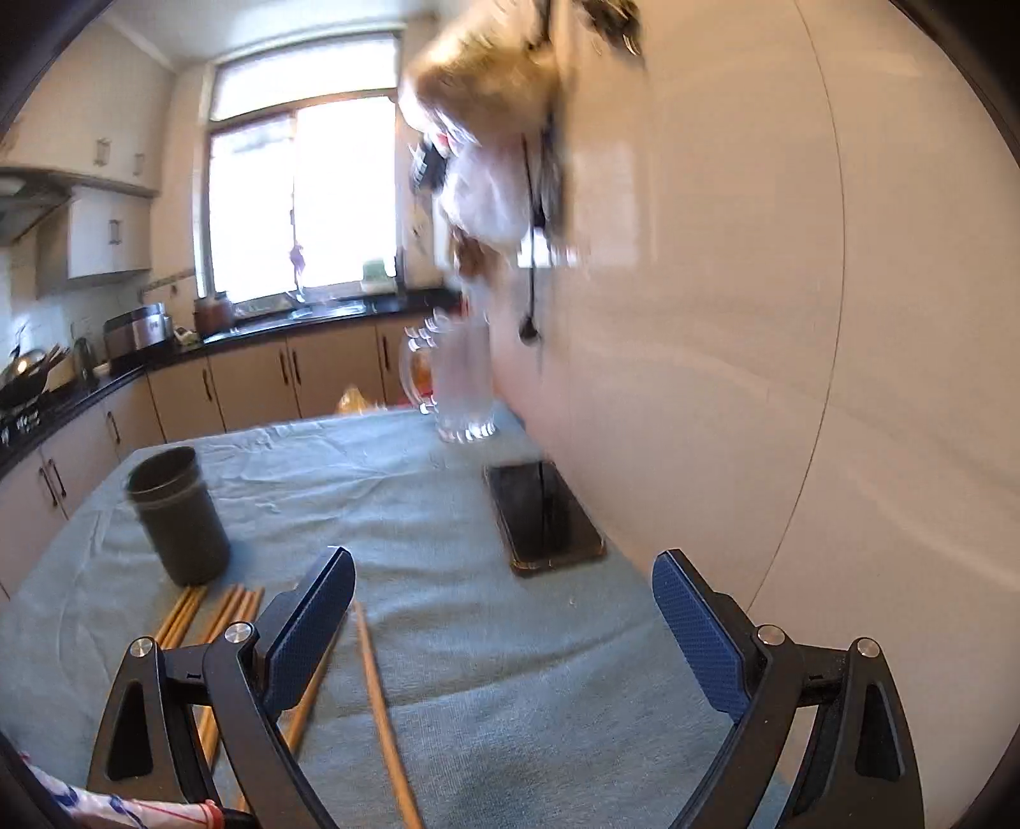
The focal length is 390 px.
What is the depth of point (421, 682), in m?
0.199
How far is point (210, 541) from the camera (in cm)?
25.5
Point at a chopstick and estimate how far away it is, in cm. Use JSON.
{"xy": [370, 663], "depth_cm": 20.7}
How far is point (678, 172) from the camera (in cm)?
28.8
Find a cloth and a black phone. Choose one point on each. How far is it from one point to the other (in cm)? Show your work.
Cloth: at (543, 701), depth ≈ 18.7 cm
Black phone: at (547, 530), depth ≈ 32.2 cm
Offset in the image plane ≈ 7.4 cm
Depth offset = 32.2 - 18.7 = 13.5 cm
Total distance = √(offset in the image plane² + depth offset²) = √(7.4² + 13.5²) = 15.4 cm
